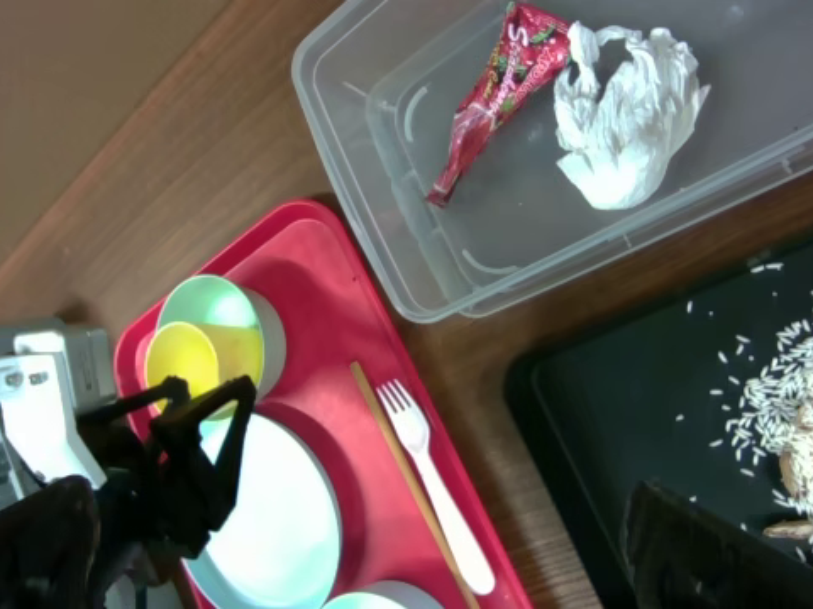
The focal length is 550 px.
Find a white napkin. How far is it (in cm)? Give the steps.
Pixel: (622, 134)
Opposite edges: (623, 208), (636, 33)
Apparent size = √((636 − 623)² + (208 − 33)²) = 175 px
Real size ≈ 10.2 cm
Distance from the camera = focal length × real size / apparent size = 550 × 10.2 / 175 = 32.1 cm
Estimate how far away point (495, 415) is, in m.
0.376
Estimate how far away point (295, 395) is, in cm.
45.6
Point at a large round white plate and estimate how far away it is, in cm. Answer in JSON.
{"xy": [265, 565], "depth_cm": 47.3}
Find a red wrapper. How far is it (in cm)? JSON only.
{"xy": [530, 51], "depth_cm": 34.1}
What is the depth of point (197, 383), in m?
0.427
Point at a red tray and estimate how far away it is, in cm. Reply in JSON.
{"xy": [293, 261], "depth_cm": 45.4}
